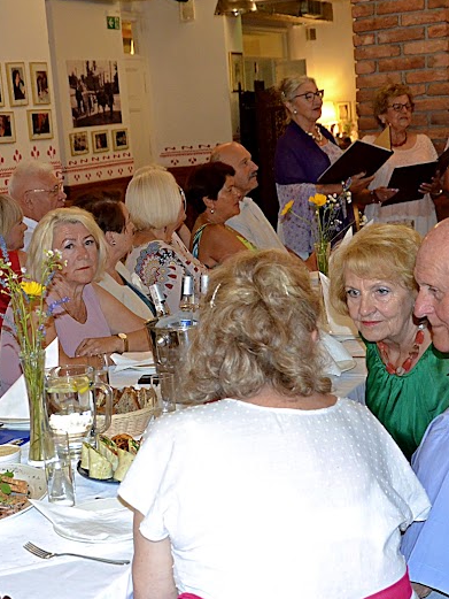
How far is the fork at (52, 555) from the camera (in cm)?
180.1
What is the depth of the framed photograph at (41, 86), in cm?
866.4
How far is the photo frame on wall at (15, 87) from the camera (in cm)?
832.8
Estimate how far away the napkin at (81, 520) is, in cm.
189.2
